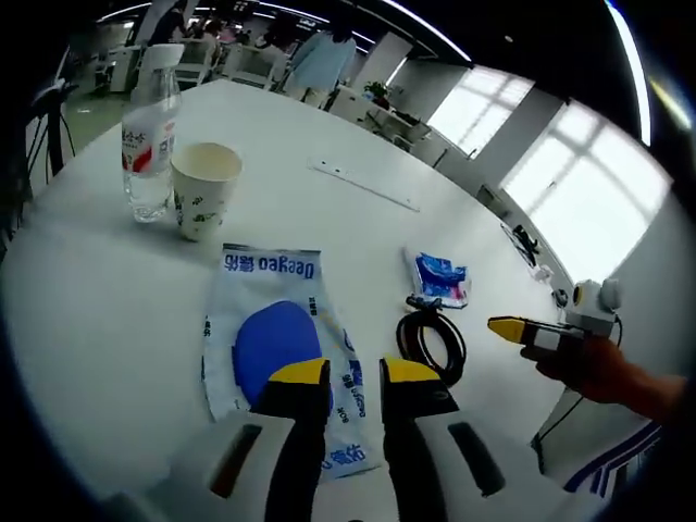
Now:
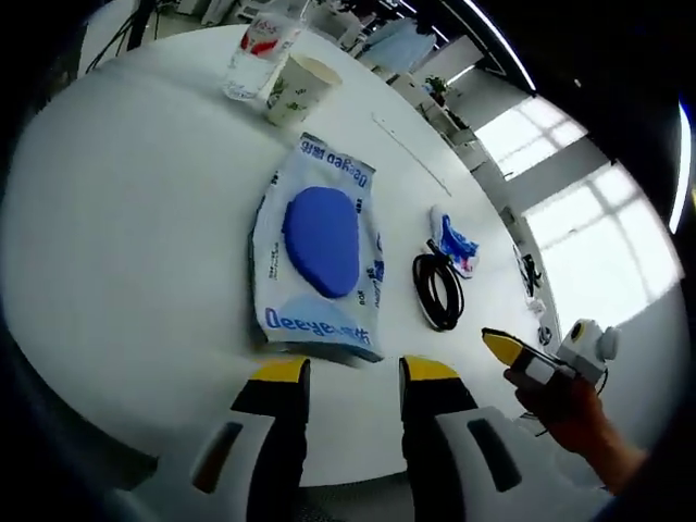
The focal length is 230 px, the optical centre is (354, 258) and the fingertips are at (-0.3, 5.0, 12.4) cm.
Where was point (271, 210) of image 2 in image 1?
[216, 369]
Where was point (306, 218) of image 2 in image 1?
[254, 360]
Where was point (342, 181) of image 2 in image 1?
[284, 286]
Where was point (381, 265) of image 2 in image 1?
[357, 366]
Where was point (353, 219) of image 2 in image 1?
[310, 327]
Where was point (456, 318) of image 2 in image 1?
[460, 366]
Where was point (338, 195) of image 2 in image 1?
[284, 307]
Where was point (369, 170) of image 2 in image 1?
[312, 254]
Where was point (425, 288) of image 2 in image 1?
[417, 354]
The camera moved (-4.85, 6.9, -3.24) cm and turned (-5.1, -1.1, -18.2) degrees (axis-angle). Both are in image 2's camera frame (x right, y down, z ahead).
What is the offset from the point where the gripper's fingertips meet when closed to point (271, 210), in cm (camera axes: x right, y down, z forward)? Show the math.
Match in image 1: (216, 369)
Lens distortion: too large to triangulate
Depth ≈ 17.0 cm
Right of the camera ≈ -6.6 cm
Down from the camera ≈ -3.8 cm
Offset = (right, down, depth) - fingertips = (-6.6, -3.8, 17.0) - (-0.3, 5.0, 12.4) = (-6.3, -8.8, 4.6) cm
If I closed now, would that point be between the fingertips? no
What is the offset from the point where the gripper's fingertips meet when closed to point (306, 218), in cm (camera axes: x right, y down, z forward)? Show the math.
Match in image 1: (254, 360)
Lens distortion: too large to triangulate
Depth ≈ 18.6 cm
Right of the camera ≈ -4.0 cm
Down from the camera ≈ -3.4 cm
Offset = (right, down, depth) - fingertips = (-4.0, -3.4, 18.6) - (-0.3, 5.0, 12.4) = (-3.7, -8.4, 6.2) cm
If I closed now, would that point be between the fingertips? no
